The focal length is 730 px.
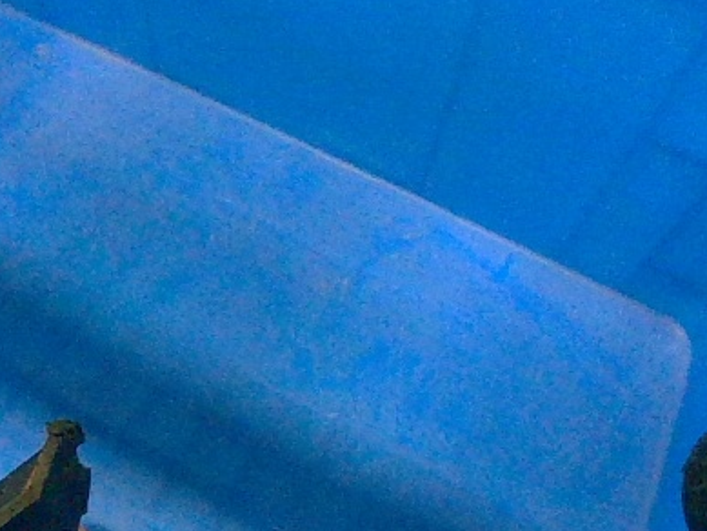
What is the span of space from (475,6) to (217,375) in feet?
0.513

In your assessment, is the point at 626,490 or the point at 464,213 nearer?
the point at 626,490

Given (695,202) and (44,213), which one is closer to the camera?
(695,202)

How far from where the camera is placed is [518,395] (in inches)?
10.93

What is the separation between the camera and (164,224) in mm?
301

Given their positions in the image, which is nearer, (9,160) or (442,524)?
(442,524)

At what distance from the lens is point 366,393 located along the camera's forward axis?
10.72 inches

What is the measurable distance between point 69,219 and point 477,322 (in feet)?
0.567

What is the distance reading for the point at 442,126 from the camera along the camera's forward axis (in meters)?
0.280

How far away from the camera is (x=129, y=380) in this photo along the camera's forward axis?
0.871 ft

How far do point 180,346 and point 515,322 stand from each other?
13.2 centimetres

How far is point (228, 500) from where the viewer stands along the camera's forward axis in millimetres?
246

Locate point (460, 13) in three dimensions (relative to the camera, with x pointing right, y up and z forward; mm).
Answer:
(34, 81, 238)

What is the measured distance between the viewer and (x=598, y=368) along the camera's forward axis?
11.27 inches

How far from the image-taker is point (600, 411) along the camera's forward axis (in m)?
0.277

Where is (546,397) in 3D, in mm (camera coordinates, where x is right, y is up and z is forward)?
(73, -50, 278)

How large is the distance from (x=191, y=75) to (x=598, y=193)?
182 mm

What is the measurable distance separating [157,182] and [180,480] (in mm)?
130

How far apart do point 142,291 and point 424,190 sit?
0.408 ft

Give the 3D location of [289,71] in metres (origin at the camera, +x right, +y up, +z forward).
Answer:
(-0.026, 0.078, 0.297)

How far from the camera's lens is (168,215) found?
0.304m
